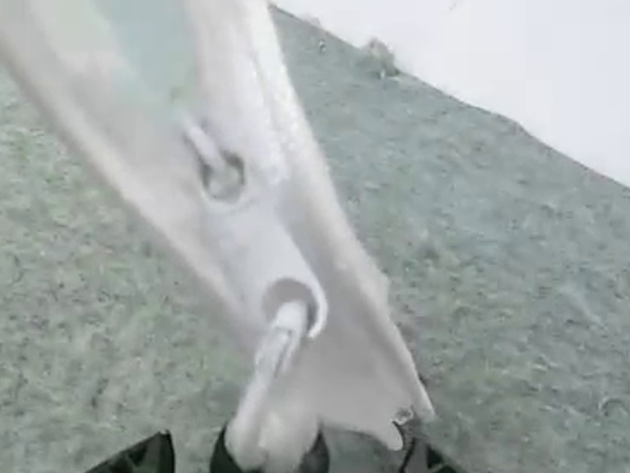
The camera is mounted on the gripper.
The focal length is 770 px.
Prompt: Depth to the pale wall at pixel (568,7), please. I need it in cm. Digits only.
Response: 43.5

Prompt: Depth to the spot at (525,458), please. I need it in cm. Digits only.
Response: 25.7

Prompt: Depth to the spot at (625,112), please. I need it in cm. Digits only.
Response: 42.8

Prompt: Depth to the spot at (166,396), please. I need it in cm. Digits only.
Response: 24.5

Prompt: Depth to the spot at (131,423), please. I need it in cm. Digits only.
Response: 23.4

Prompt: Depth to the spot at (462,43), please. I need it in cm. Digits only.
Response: 48.2

